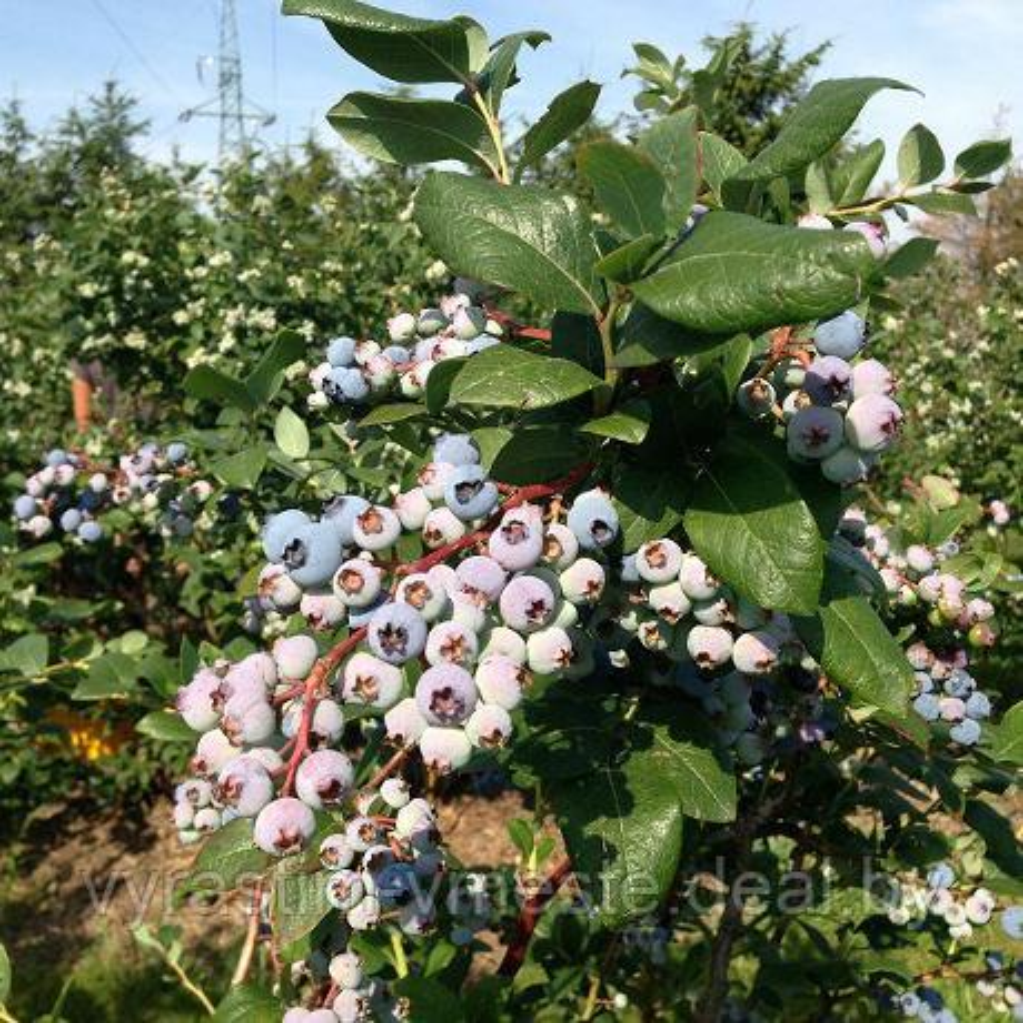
the blueberry cluster @ (x=448, y=597) span across - 3 inches
farther one between the green leaf @ (x=757, y=276) and the blueberry cluster @ (x=448, y=597) - The blueberry cluster
